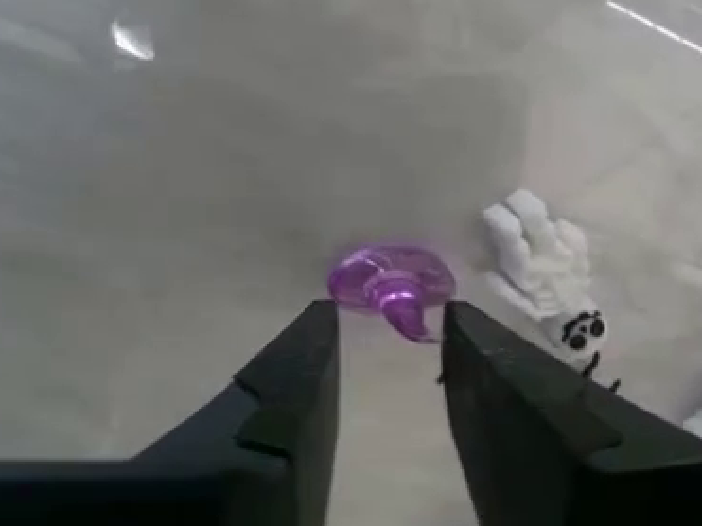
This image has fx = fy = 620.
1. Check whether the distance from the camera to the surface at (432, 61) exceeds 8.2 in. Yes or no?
no
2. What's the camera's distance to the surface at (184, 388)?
~4.7 in
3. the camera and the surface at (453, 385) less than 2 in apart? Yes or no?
no
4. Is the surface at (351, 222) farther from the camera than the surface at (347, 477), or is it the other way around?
the surface at (347, 477)
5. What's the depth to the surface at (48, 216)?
~4.0 in
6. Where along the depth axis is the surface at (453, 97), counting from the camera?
~4.2 in
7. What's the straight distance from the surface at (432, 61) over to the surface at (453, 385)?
~2.1 in
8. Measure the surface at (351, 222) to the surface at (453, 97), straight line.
~1.1 in
